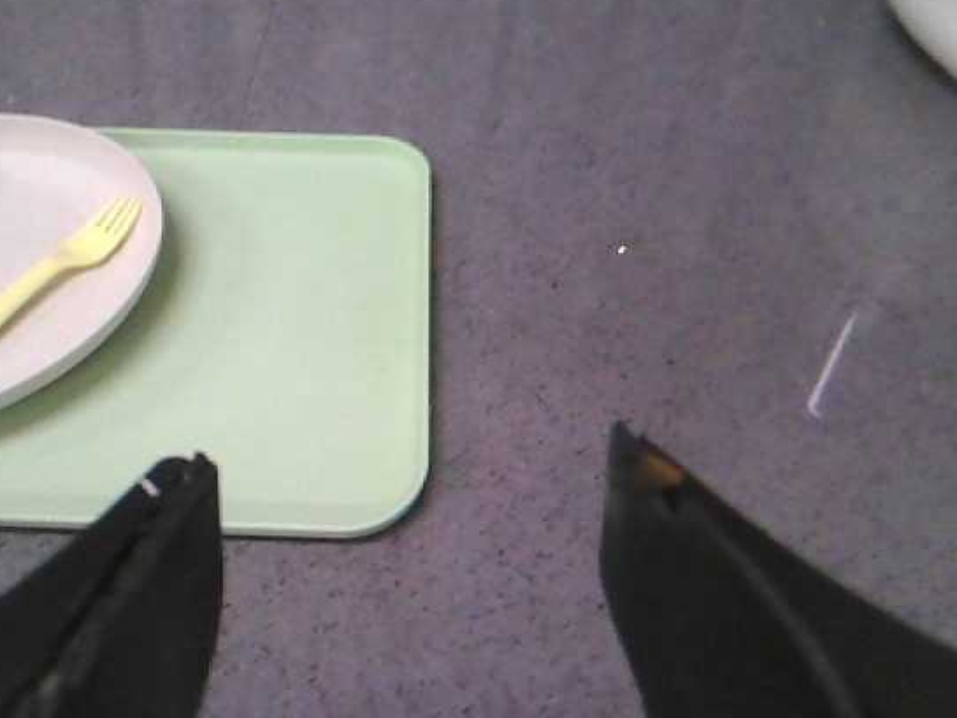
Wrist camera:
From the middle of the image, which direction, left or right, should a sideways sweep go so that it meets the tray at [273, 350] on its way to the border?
left
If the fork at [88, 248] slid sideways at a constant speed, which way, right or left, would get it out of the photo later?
right
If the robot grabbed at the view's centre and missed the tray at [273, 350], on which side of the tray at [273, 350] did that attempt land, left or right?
right
